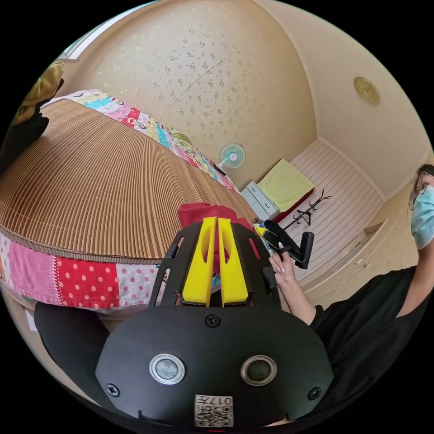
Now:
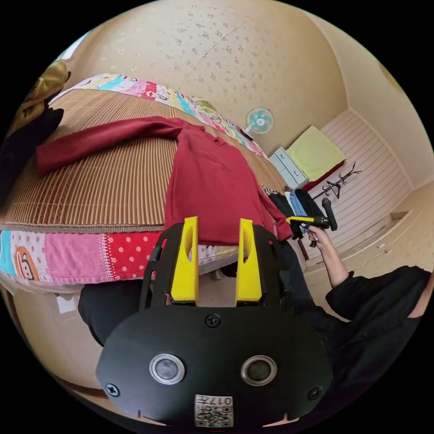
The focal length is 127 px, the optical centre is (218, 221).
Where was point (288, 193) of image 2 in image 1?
[258, 225]
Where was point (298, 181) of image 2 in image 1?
[269, 213]
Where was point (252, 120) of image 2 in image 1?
[225, 156]
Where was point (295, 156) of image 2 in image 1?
[266, 189]
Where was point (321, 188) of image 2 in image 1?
[292, 217]
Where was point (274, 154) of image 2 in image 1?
[246, 188]
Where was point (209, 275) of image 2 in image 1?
hidden
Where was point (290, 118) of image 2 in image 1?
[262, 153]
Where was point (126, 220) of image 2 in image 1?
[76, 245]
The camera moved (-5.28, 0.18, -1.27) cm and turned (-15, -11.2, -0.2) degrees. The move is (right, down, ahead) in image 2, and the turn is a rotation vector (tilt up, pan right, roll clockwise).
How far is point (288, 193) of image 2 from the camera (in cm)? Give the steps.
In image 1: (258, 225)
Lens distortion: too large to triangulate
Depth by eye ≈ 97.1 cm
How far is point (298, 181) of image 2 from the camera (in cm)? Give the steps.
In image 1: (269, 213)
Lens distortion: too large to triangulate
Depth by eye ≈ 225.1 cm
